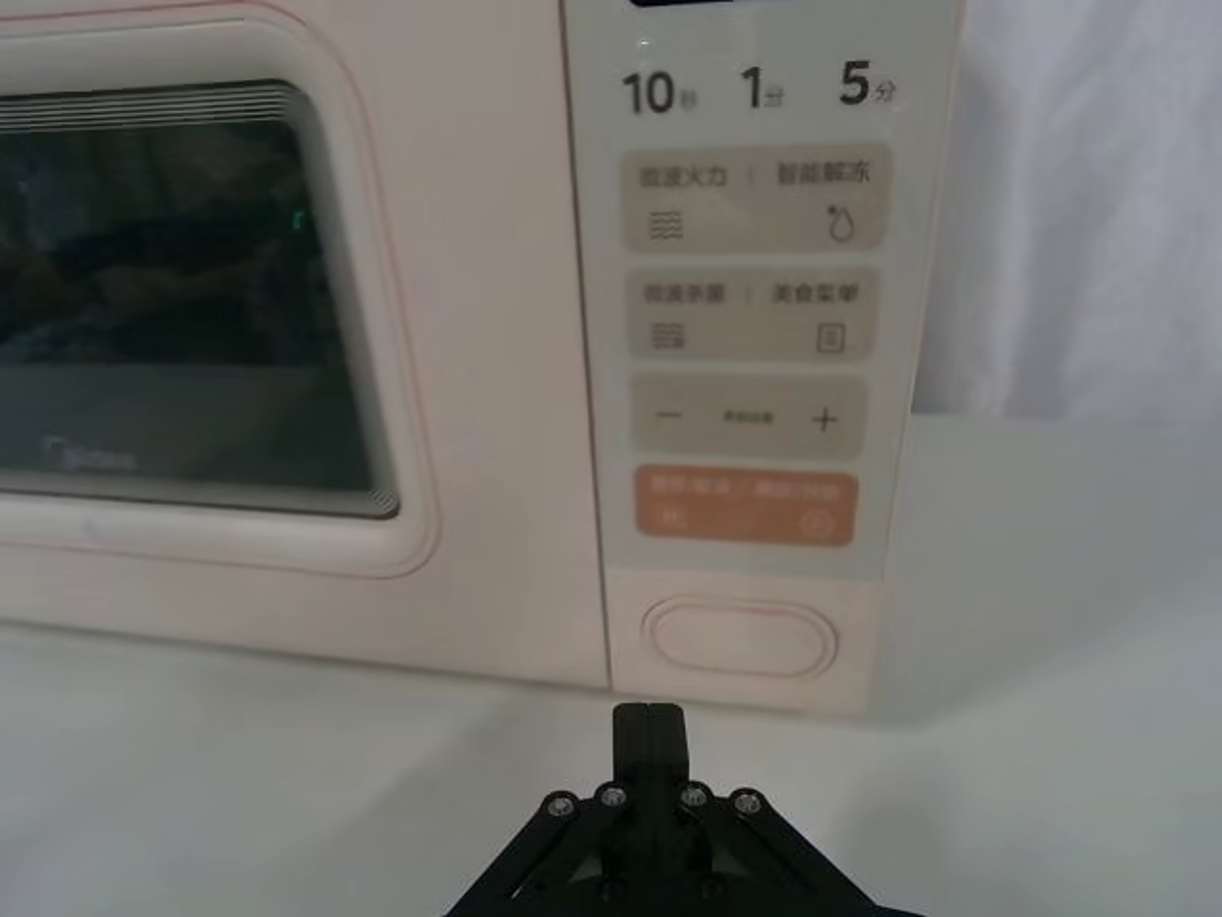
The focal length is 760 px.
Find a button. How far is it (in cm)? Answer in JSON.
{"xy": [737, 637], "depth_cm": 22.3}
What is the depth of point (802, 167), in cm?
16.0
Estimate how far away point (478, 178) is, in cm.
17.6
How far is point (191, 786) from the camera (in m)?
0.237
